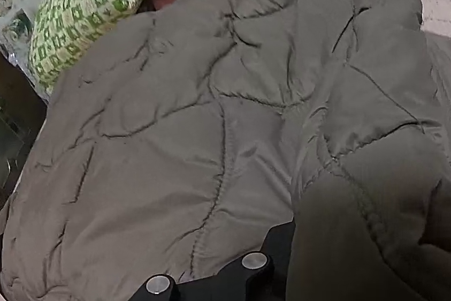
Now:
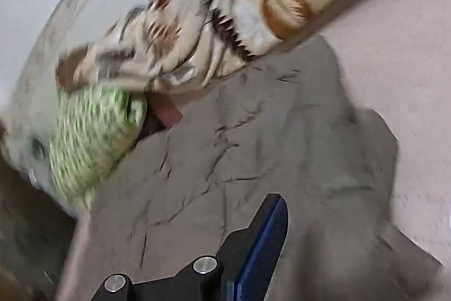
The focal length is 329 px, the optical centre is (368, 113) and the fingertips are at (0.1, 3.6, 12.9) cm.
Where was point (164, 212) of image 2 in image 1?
[124, 120]
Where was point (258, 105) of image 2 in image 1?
out of view
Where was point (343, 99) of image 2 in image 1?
[414, 6]
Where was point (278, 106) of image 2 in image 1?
[317, 3]
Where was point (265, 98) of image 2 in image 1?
out of view
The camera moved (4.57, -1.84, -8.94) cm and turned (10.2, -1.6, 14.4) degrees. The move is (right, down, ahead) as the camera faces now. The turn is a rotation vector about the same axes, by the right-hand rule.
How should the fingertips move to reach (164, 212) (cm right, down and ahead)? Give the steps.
In image 1: (124, 120)
Lens distortion: too large to triangulate
Estimated depth ≈ 23.8 cm
Right of the camera ≈ -17.8 cm
Down from the camera ≈ 8.6 cm
From the fingertips = (right, down, depth) − fingertips = (-17.8, 8.6, 23.8) − (0.1, 3.6, 12.9) = (-17.9, 5.0, 10.9) cm
Is that point where the fingertips would close? no
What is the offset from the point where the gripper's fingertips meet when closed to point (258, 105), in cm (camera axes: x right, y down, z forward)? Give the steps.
In image 1: out of view, so can't triangulate
Estimated depth ≈ 32.0 cm
Right of the camera ≈ -11.1 cm
Down from the camera ≈ -0.8 cm
From the fingertips = (right, down, depth) − fingertips = (-11.1, -0.8, 32.0) − (0.1, 3.6, 12.9) = (-11.2, -4.4, 19.1) cm
Is that point where the fingertips would close? no
